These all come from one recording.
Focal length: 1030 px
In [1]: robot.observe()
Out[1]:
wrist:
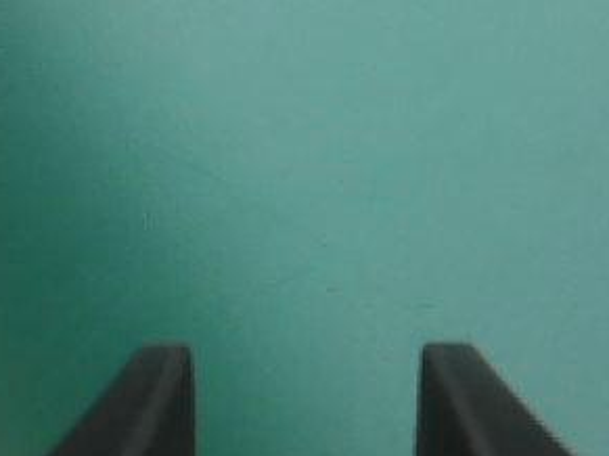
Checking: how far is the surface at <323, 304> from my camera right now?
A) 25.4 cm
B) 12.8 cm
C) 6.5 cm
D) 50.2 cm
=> D
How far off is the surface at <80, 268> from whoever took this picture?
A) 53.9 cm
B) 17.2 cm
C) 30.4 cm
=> A
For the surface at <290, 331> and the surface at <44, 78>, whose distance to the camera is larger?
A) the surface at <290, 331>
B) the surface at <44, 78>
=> B
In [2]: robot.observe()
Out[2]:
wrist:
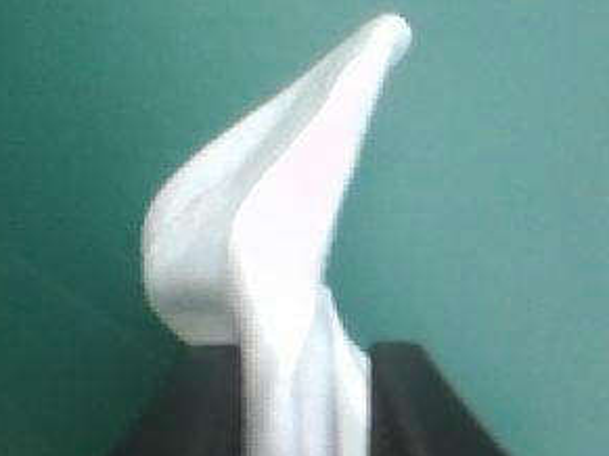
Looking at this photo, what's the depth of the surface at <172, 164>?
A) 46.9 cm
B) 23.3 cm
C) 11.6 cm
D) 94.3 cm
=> B
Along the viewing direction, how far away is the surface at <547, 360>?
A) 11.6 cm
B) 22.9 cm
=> B
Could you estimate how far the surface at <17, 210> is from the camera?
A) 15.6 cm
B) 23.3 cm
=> B
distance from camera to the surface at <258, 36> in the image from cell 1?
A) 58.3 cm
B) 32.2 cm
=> A
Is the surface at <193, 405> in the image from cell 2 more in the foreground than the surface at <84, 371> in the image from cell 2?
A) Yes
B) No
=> A
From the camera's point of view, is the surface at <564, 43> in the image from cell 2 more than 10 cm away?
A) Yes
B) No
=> A
